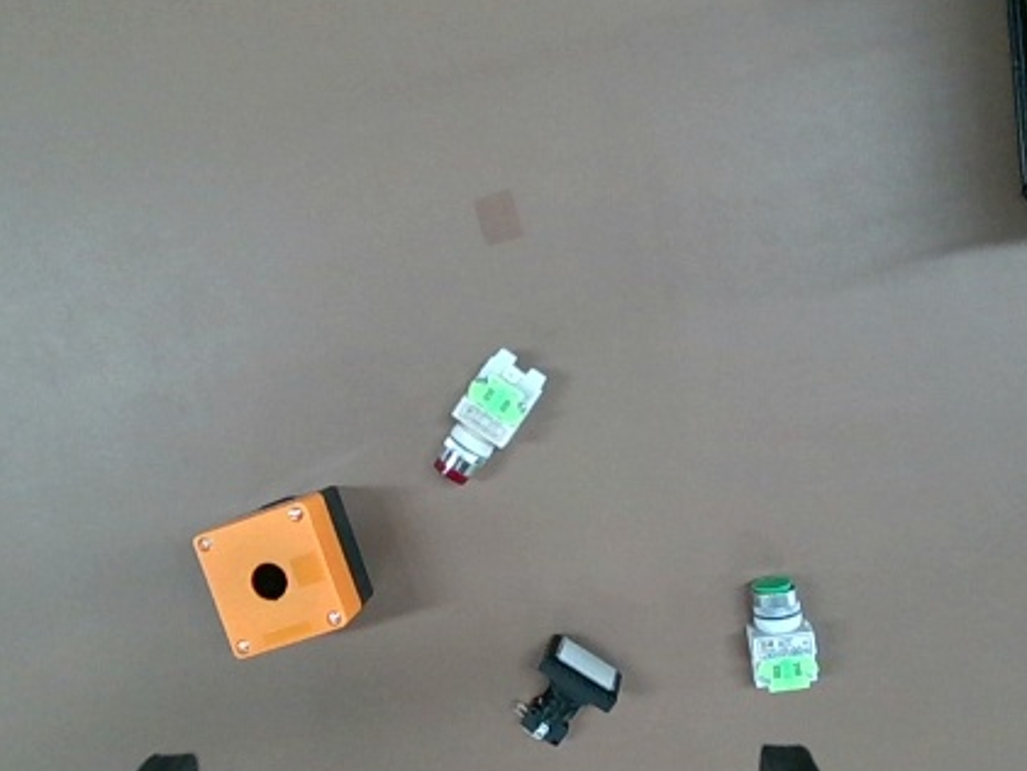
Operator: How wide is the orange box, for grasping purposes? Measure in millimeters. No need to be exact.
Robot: It measures about 89 mm.
